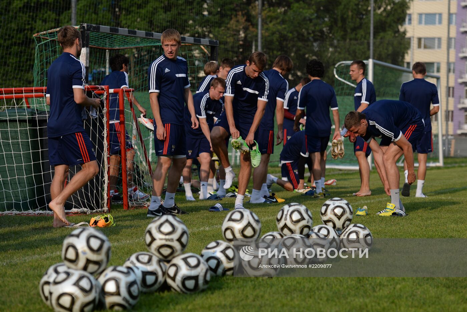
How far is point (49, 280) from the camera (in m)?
5.961
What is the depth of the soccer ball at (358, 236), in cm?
873.4
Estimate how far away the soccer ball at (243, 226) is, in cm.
804.7
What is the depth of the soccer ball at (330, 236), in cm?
863.3
